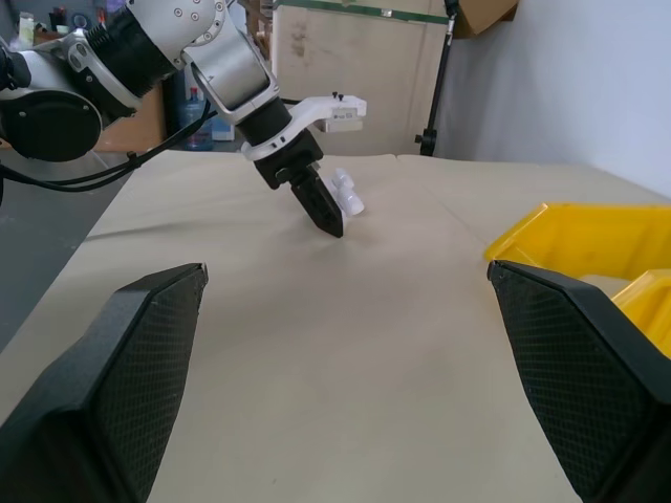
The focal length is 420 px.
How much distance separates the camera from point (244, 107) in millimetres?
349

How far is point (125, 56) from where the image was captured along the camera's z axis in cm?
31.2

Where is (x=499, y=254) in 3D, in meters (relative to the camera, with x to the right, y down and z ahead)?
(0.147, 0.003, 0.356)

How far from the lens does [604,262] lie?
0.39 m

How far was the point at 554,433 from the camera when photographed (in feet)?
0.25

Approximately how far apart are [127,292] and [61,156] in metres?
0.31

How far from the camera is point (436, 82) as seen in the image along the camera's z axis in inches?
37.70

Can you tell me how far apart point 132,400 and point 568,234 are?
394mm

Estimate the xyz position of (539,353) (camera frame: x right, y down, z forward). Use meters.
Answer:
(0.041, 0.020, 0.080)

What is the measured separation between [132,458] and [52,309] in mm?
314

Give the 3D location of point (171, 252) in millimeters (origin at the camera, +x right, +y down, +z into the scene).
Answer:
(-157, 2, 409)

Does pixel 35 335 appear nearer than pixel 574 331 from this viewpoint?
No

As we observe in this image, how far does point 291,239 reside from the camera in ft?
1.49

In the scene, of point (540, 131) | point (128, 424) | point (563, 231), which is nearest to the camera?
point (128, 424)

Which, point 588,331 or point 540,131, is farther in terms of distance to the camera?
point 540,131

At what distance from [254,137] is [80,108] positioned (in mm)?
135

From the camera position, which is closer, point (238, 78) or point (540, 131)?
point (238, 78)

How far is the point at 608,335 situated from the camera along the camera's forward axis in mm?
64

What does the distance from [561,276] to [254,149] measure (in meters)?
0.33

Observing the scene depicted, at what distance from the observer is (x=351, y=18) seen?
2.858 ft

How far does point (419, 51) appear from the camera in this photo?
92.4cm

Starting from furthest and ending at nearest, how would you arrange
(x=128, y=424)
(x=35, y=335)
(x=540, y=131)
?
(x=540, y=131) → (x=35, y=335) → (x=128, y=424)

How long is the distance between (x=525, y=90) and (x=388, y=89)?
309mm
